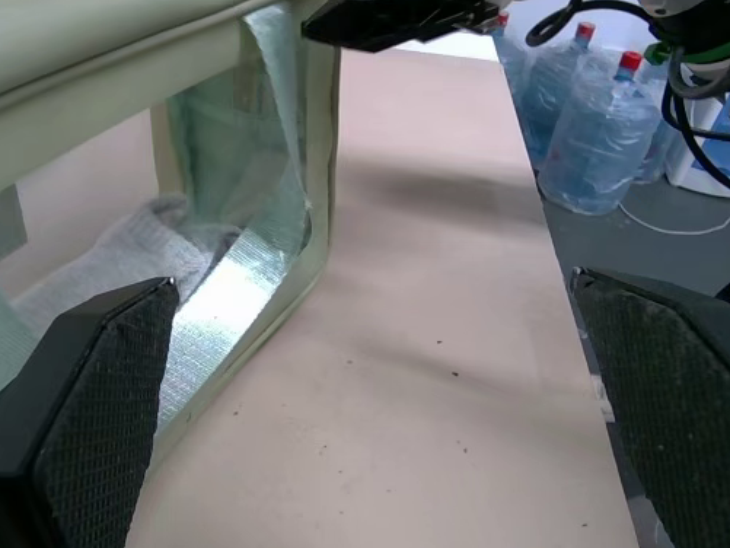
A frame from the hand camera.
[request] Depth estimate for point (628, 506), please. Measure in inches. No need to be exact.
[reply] About 9 inches from the camera.
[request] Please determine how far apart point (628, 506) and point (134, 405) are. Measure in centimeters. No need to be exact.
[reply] Just about 21 centimeters.
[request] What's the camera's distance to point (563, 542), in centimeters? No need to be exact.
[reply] Looks like 21 centimeters.
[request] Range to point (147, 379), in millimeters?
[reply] Close to 85 millimeters.
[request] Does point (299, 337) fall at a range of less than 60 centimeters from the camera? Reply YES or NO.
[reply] YES
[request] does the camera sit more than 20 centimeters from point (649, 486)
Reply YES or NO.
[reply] NO
